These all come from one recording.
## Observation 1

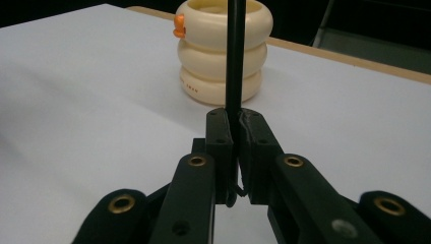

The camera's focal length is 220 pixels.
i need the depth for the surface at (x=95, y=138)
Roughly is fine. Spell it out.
twenty-one centimetres

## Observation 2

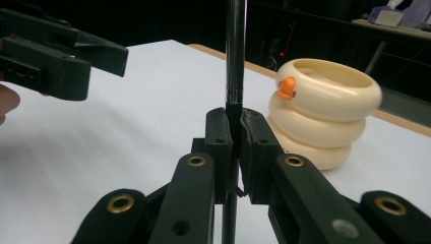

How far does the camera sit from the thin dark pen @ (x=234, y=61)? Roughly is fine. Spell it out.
ten centimetres

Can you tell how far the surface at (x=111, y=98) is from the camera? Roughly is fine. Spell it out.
thirty-three centimetres

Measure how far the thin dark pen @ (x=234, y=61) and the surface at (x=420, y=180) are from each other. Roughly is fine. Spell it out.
twenty-nine centimetres

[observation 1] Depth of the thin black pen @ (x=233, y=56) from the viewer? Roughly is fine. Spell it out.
eight centimetres

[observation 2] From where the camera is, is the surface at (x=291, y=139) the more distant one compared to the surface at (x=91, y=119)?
no

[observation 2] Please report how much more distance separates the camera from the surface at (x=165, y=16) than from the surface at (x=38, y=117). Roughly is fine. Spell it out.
one hundred nine centimetres

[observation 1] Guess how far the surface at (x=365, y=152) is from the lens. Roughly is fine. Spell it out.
twenty-one centimetres

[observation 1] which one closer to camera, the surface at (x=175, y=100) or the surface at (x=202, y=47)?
the surface at (x=202, y=47)

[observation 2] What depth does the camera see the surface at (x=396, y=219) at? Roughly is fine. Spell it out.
five centimetres

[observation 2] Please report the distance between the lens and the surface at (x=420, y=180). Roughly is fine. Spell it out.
twenty-five centimetres

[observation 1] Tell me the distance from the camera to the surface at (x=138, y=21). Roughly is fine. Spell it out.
forty-eight centimetres

